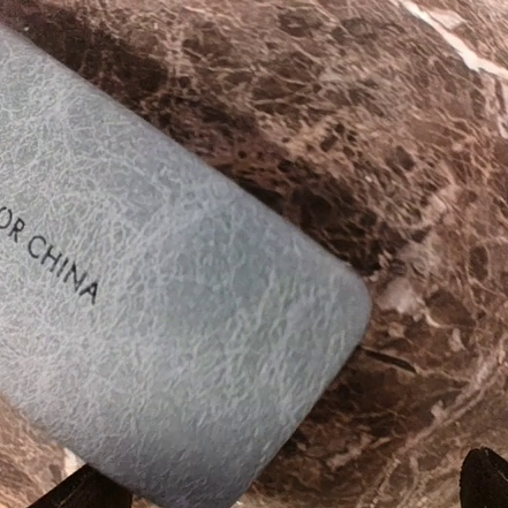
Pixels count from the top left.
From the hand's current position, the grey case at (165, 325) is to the left.
